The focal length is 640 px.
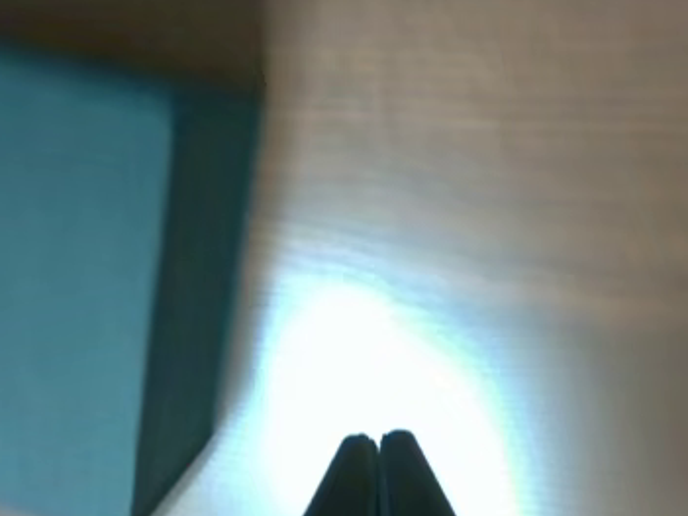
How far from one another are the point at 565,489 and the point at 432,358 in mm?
89

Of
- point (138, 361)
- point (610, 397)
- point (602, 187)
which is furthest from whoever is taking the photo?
point (610, 397)

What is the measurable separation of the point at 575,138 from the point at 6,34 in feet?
0.874

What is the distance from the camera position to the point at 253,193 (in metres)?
0.296

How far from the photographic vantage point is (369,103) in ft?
0.897

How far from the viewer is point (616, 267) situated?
0.870 ft

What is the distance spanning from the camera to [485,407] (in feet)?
0.969

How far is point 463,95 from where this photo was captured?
0.263 metres

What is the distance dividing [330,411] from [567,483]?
117 millimetres

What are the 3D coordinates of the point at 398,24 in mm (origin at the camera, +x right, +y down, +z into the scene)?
(23, -97, 262)

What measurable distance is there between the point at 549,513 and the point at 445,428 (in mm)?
64

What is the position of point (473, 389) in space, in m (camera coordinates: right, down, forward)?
(0.060, 0.061, 0.295)

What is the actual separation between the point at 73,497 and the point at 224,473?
95mm

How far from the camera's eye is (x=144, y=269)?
22.2 centimetres

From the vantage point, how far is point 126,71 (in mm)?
296

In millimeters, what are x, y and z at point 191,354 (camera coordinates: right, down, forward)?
(-65, 41, 276)

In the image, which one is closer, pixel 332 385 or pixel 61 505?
pixel 61 505

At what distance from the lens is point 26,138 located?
0.221 m

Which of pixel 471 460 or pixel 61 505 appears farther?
pixel 471 460

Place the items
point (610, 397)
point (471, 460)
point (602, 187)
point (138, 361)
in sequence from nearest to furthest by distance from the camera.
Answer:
1. point (138, 361)
2. point (602, 187)
3. point (610, 397)
4. point (471, 460)

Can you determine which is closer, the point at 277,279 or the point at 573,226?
the point at 573,226

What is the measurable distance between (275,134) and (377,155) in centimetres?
4.7

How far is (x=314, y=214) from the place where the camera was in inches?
11.50
